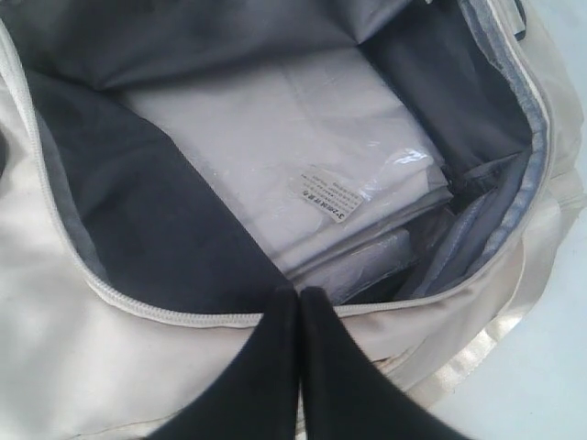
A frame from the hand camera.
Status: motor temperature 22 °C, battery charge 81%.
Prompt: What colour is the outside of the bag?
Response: The outside of the bag is a pale cream or beige.

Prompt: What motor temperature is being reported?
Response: 22 °C

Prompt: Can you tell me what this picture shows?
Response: It shows an open, zippered bag with a dark lining, holding flat items wrapped in clear plastic, with a dark gripper at the bottom edge.

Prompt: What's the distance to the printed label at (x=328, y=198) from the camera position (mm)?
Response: 329 mm.

